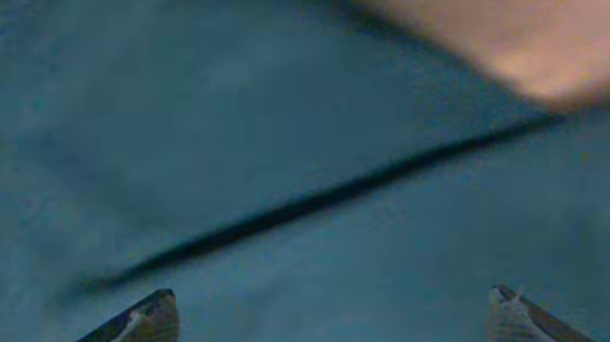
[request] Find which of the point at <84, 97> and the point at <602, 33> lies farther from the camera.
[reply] the point at <84, 97>
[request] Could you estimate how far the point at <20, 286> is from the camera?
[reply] 0.304 metres
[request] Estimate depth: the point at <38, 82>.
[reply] 0.285 metres
